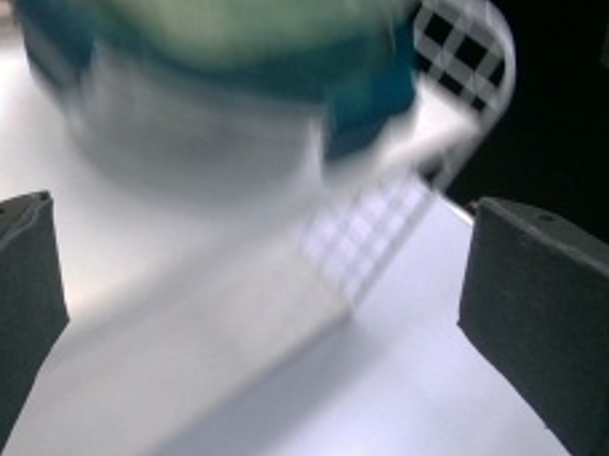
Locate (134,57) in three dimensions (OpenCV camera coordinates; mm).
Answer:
(-50, -51, 168)

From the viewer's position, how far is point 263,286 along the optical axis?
0.470 meters

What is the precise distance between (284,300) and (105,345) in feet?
0.494

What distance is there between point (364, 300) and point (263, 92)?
36.4 centimetres

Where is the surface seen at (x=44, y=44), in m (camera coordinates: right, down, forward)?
(-0.081, -0.058, 0.173)

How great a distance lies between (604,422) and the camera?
0.085 m

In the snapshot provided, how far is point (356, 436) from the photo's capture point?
42.4cm

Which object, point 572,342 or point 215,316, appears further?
point 215,316

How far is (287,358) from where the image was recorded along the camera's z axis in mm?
433

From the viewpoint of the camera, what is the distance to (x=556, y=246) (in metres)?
0.092

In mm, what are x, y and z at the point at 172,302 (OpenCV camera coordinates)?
(-100, 56, 426)

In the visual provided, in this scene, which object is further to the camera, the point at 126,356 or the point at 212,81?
the point at 126,356

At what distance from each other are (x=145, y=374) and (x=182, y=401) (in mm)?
31

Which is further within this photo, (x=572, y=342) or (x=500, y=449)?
(x=500, y=449)

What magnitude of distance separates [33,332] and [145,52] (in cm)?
10.5

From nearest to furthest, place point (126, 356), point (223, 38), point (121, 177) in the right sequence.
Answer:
point (223, 38), point (121, 177), point (126, 356)

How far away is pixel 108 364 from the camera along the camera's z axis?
371 mm

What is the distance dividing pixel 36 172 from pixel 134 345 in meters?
0.205

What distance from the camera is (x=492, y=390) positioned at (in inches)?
19.85

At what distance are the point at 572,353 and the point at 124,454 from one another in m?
0.312

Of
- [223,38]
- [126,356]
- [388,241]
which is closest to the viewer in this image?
[223,38]

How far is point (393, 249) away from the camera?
1.931ft

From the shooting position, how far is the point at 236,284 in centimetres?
46.2
